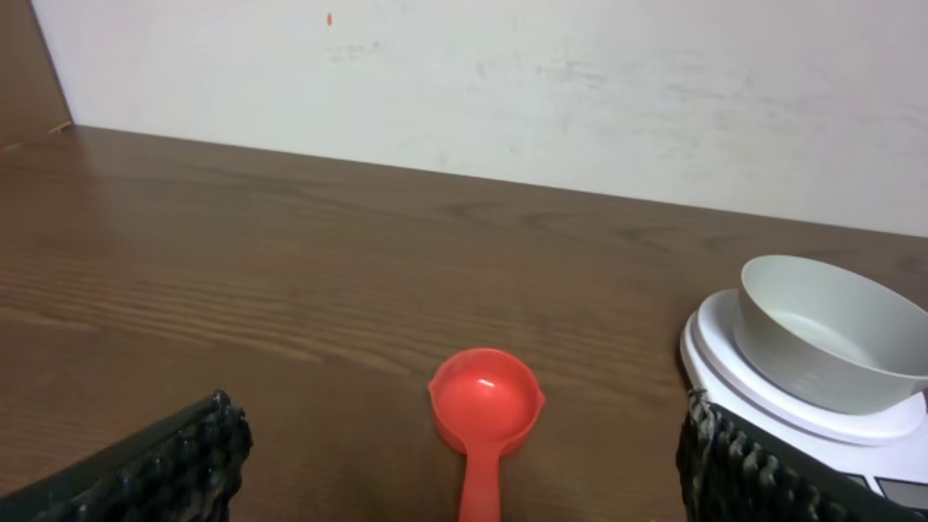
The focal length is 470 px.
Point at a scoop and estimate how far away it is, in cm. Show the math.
Pixel: (487, 399)
Opposite edges: (448, 443), (532, 423)
Apparent size = √((532 - 448)² + (443 - 423)²) = 86 px
True size ≈ 4.9 cm
Depth = focal length · true size / apparent size = 470 · 4.9 / 86 = 26.8 cm
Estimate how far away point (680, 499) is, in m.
0.26
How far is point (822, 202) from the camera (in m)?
0.60
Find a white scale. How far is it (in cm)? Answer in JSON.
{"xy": [872, 447], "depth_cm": 27.9}
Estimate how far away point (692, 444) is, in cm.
9.6
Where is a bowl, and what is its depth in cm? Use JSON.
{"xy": [830, 331], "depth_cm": 33.7}
